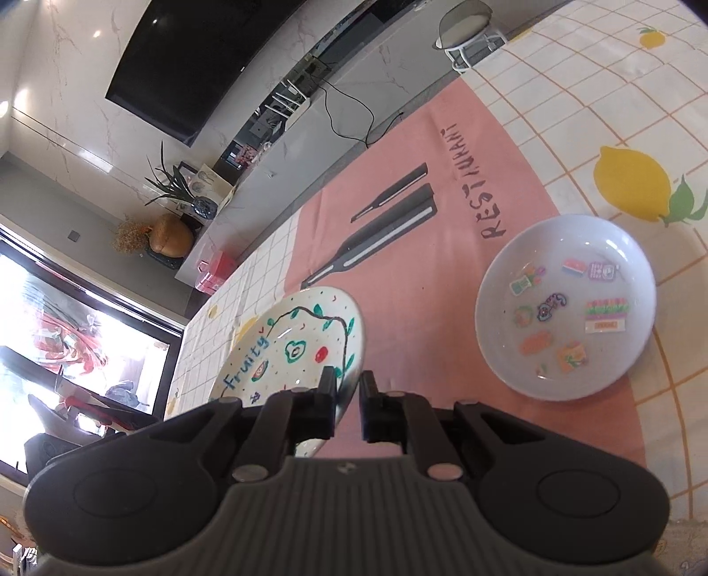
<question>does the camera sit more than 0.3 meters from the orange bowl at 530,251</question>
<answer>Can't see any orange bowl</answer>
<question>Where in the image do you see a pink placemat, and how far from the camera (in meters)?</question>
<answer>407,310, 0.23 meters</answer>
<question>What is the depth value of point 199,299, in meters?</question>
<answer>2.55</answer>
